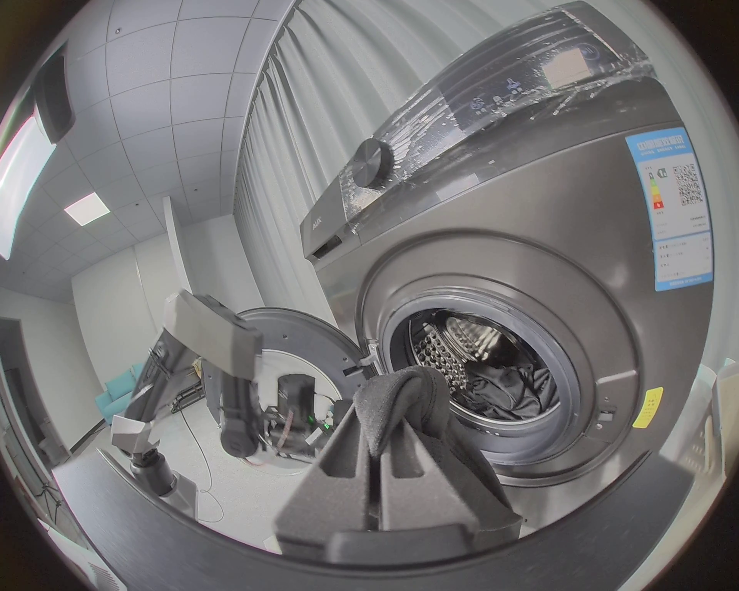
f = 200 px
The point at (228, 262) sits 11.7 feet from the camera.
The point at (453, 166) sits 0.5 feet from the camera.
The point at (218, 293) sits 11.2 feet from the camera.
The point at (249, 125) sits 5.7 feet from the camera.
The point at (517, 400) sits 1.1 feet from the camera.
The point at (385, 346) sits 1.2 feet from the camera.
The segment joining the point at (453, 166) and the point at (517, 400) has a length of 1.4 feet.
The point at (241, 254) has a depth from the camera of 12.2 feet.
